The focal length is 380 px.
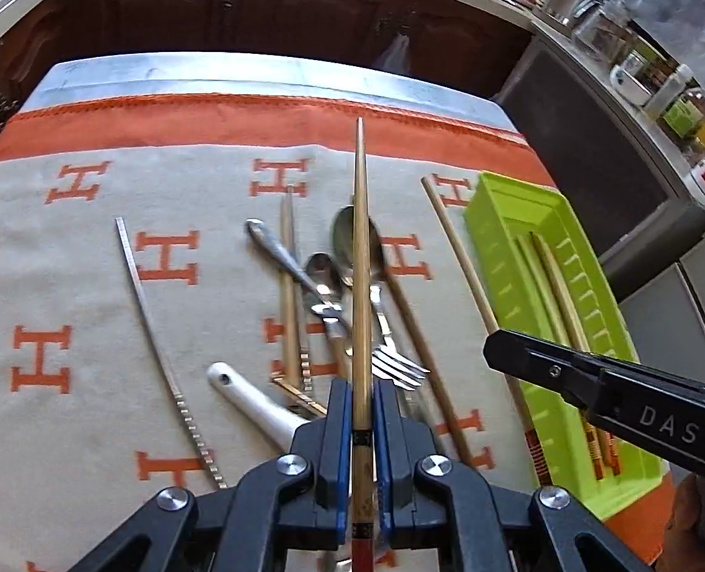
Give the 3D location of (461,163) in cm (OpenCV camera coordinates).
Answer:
(11.9, -13.6, 39.4)

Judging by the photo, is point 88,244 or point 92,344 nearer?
point 92,344

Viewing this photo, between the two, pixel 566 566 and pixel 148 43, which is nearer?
pixel 566 566

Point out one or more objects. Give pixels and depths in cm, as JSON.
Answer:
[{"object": "metal chopstick", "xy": [148, 322], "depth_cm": 20.7}, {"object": "wooden chopstick", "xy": [360, 247], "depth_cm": 16.6}, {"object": "fork", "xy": [397, 365], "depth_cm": 23.7}, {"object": "green tray", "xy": [512, 186], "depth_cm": 33.2}, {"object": "white handle", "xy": [250, 402], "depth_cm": 19.7}]

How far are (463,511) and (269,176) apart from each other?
285 millimetres

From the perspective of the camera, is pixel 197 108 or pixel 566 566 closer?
pixel 566 566

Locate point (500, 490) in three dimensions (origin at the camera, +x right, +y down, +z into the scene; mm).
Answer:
(33, 46, 72)

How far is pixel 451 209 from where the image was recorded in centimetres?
34.4

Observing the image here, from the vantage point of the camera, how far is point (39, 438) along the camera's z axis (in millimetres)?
150

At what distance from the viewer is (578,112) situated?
69.7 centimetres

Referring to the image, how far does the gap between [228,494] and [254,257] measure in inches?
7.83

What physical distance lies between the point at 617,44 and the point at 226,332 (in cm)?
123.5

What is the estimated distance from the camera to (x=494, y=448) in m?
0.23

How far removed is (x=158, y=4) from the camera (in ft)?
1.81

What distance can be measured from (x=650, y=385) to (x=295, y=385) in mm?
182

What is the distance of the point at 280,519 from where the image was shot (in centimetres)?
6.7

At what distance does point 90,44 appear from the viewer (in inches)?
22.12

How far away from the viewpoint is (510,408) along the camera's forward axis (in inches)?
9.93
